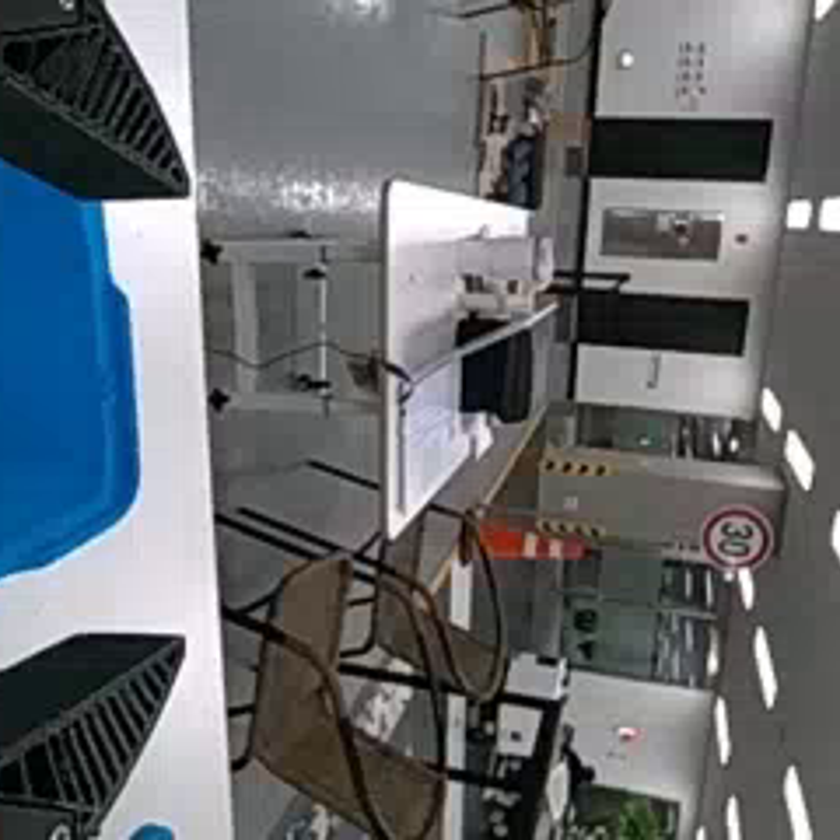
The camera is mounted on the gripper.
depth to the round sign at (736, 533): 500 centimeters
the round sign at (736, 533) width across: 42 centimeters
